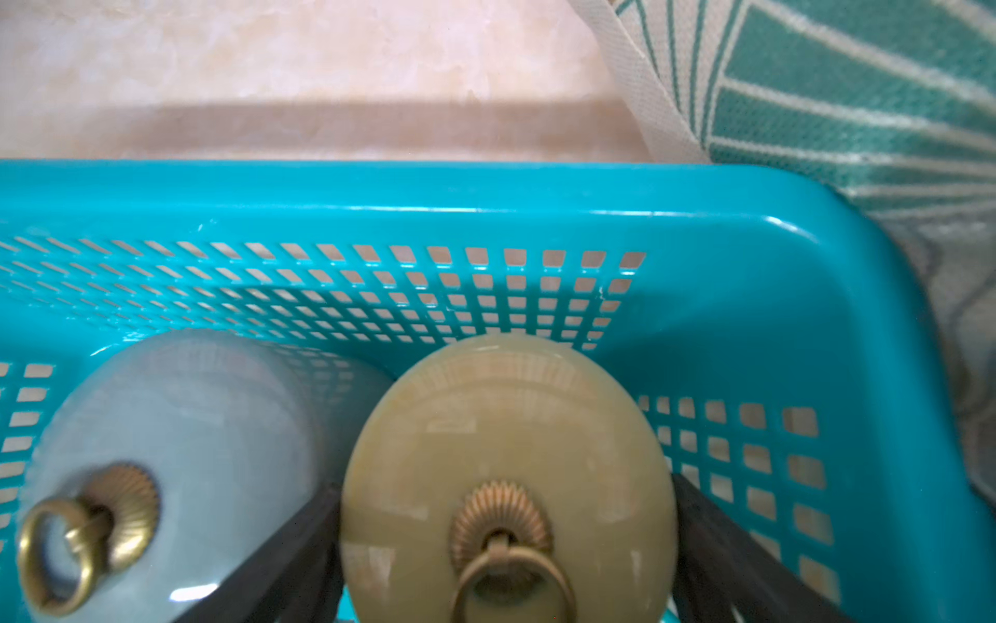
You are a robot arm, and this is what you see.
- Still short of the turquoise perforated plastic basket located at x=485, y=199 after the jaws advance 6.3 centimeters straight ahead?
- No.
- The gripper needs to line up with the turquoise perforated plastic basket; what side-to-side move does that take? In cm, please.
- Left by 0.4 centimeters.
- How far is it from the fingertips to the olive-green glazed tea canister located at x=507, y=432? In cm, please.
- 3.1 centimeters.
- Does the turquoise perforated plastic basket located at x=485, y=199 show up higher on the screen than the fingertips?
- Yes.
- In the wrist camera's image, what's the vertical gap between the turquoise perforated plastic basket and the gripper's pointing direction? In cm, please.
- Up by 7.1 centimeters.
